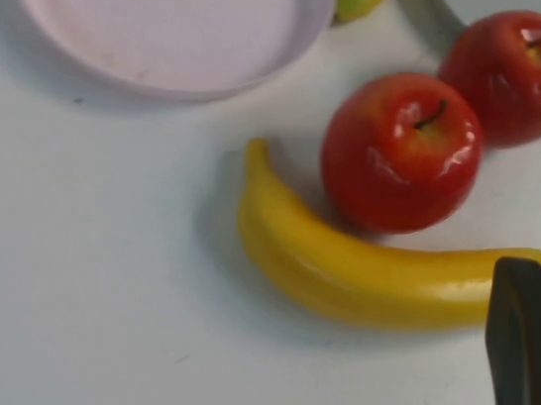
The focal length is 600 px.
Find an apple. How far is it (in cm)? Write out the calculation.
Location: (401, 152)
Edge pixels: (364, 227), (438, 79)
Span in the image = sqrt((438 - 364)^2 + (227 - 79)^2) = 165 px
Real span: about 8.1 cm
Depth = focal length * real span / span in the image = 600 * 8.1 / 165 = 29.5 cm
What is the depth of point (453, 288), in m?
0.284
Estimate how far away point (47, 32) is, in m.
0.317
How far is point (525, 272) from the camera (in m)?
0.103
